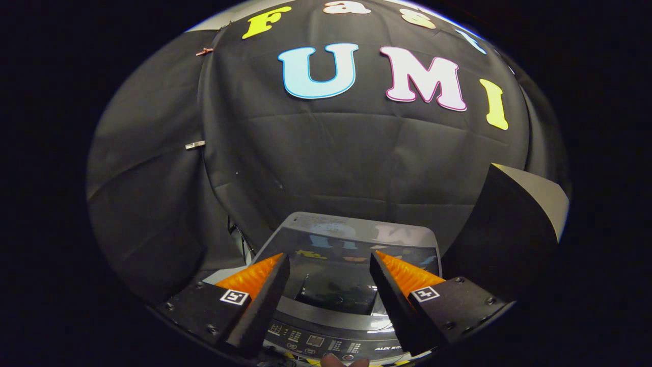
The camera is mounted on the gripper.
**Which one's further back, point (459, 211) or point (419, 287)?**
point (459, 211)

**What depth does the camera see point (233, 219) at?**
83.0 cm

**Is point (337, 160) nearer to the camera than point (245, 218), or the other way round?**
point (337, 160)

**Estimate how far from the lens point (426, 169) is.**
57.7 cm

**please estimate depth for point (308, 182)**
67.7 cm

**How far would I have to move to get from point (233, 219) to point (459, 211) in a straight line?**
119.5 cm

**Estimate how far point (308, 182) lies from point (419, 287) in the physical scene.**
62.6 cm

